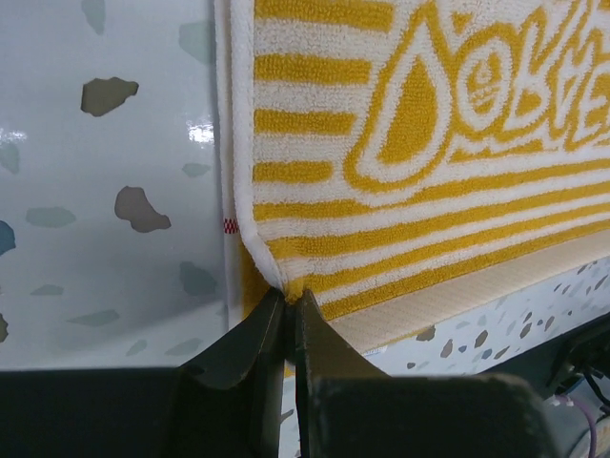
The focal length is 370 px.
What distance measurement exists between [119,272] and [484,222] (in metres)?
0.18

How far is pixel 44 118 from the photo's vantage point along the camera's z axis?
95mm

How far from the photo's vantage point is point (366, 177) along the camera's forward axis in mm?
152

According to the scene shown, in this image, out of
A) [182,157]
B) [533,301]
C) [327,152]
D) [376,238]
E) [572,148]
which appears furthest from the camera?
[533,301]

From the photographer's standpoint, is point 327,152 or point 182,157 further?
point 327,152

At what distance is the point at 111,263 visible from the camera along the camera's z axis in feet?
0.40

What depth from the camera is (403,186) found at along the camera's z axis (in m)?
0.16

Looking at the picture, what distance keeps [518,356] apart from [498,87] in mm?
293

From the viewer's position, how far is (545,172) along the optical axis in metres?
0.21

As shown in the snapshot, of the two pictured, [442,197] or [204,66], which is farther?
[442,197]

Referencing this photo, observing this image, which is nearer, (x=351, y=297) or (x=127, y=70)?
(x=127, y=70)

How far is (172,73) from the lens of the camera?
0.10 m

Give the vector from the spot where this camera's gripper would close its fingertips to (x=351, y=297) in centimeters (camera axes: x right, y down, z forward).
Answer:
(2.7, 0.6, 2.8)

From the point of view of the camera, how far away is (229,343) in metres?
0.09

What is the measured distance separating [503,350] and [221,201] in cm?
31.1

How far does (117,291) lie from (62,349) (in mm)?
29

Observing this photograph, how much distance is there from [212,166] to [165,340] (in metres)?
0.07

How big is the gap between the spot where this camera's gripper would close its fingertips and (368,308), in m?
0.05

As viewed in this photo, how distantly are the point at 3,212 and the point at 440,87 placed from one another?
0.513 feet

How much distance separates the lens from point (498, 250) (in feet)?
0.74

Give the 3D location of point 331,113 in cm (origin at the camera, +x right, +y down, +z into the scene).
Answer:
(0.7, -4.2, 13.2)

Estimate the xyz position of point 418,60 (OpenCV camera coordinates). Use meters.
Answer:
(0.041, -0.065, 0.141)

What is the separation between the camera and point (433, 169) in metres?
0.17

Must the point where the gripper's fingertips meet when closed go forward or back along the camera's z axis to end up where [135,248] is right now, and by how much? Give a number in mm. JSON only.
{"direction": "back", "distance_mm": 24}

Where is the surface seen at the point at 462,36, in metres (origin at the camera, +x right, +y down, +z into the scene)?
(0.060, -0.077, 0.146)

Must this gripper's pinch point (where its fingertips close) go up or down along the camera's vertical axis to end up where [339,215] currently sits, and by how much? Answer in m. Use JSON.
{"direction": "up", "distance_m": 0.031}

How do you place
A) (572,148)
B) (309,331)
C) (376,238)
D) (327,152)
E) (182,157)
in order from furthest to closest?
(572,148), (376,238), (327,152), (182,157), (309,331)
